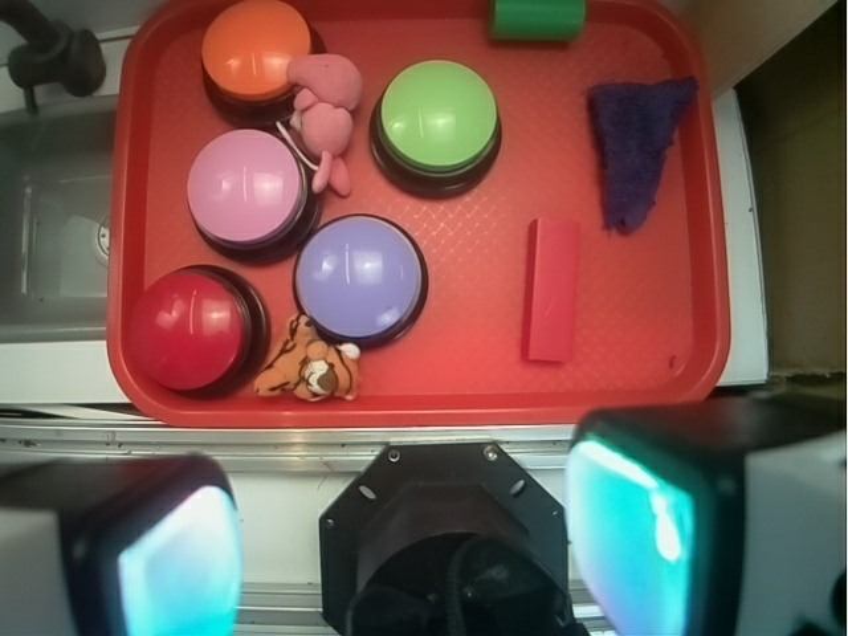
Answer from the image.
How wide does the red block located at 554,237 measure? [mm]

31 mm.

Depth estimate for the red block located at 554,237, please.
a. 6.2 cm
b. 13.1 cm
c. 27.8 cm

c

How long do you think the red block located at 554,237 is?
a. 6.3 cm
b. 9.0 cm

b

